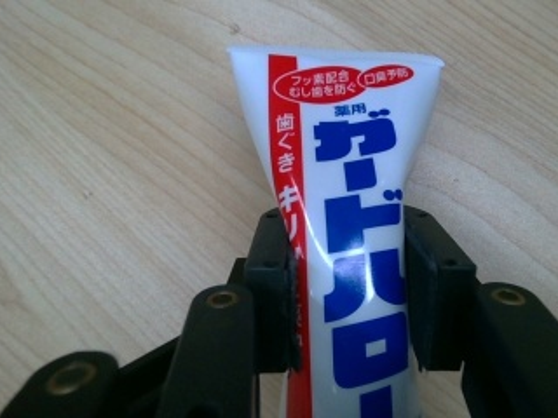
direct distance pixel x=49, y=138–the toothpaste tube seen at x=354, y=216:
11.1 cm.
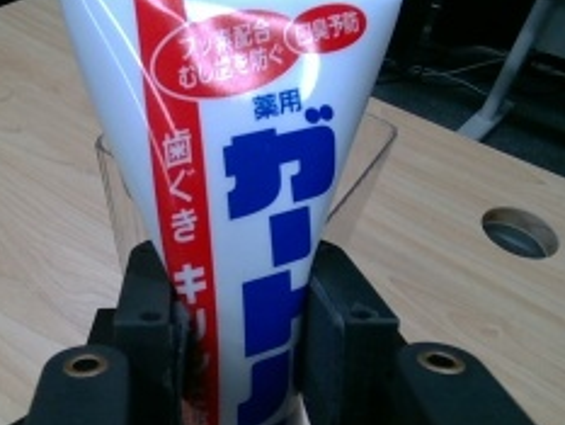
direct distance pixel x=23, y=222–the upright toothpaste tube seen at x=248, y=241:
30.1 cm.
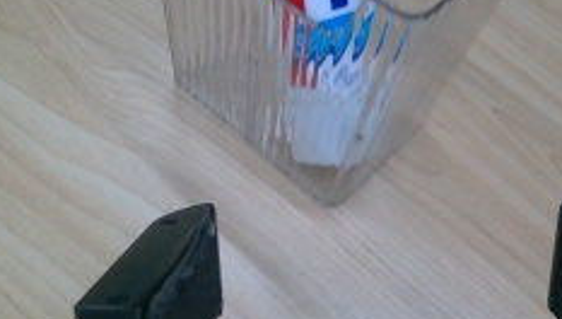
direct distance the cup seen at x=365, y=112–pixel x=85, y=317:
12.4 cm.
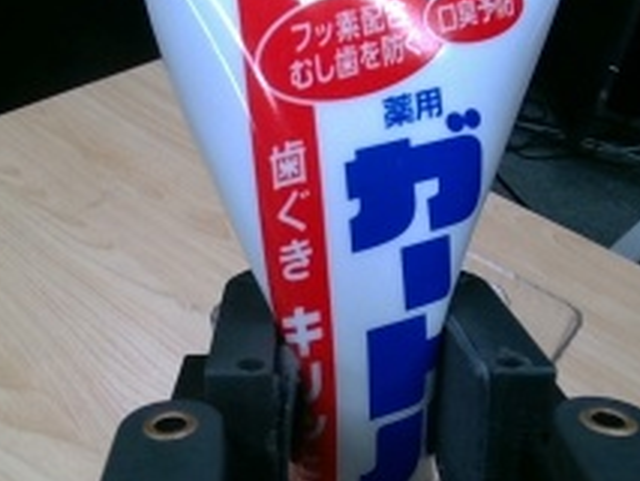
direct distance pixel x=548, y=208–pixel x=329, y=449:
170.1 cm.
